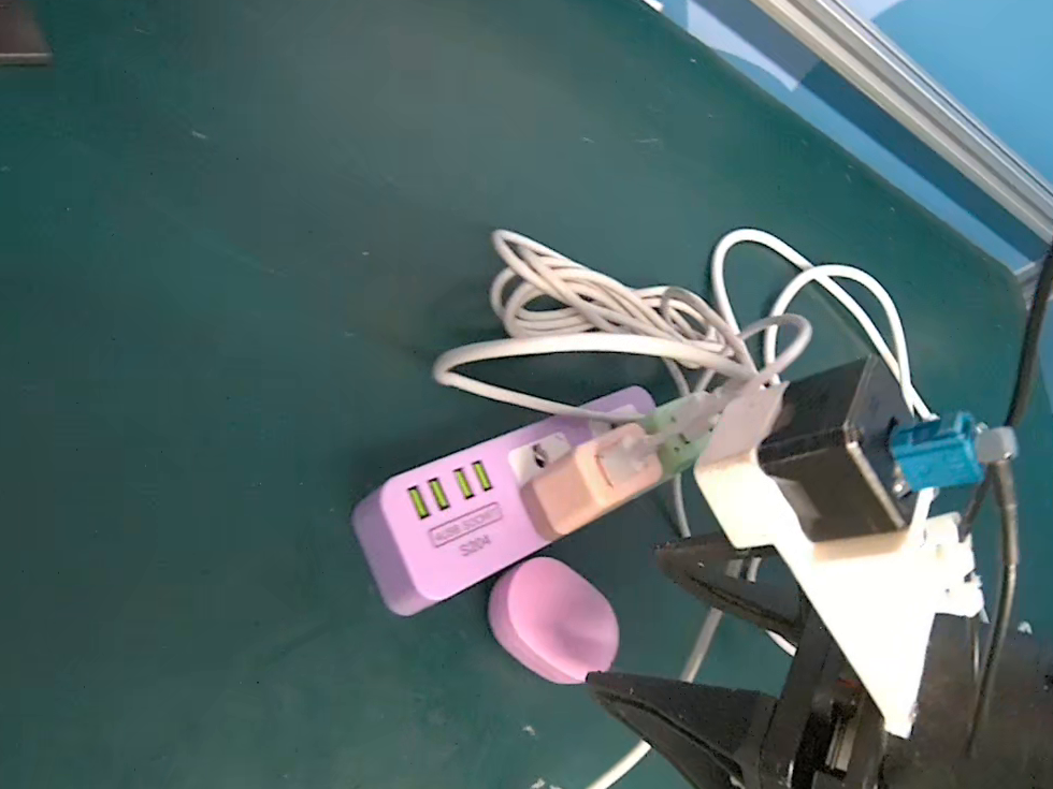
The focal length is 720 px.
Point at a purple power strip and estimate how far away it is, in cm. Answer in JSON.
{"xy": [444, 528], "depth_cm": 28.0}
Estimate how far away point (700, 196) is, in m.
0.495
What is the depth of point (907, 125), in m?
0.593
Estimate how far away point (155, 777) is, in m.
0.230
